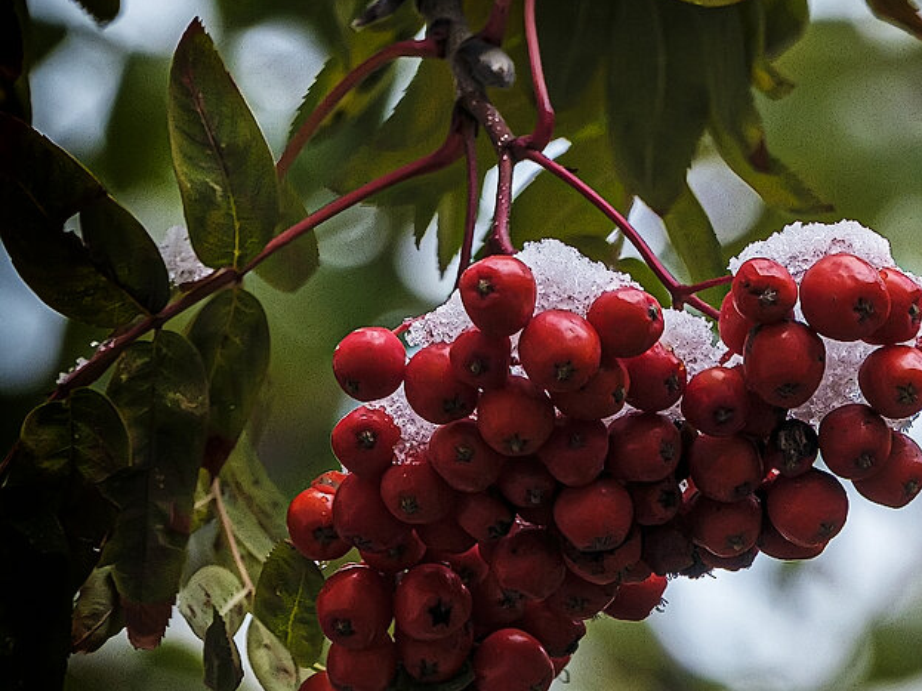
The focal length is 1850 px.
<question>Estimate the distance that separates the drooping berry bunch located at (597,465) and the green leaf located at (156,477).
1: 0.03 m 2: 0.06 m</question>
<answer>2</answer>
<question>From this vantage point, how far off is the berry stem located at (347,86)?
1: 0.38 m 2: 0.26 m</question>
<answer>2</answer>
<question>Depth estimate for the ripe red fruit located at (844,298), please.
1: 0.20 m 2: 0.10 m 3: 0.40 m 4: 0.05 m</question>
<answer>1</answer>
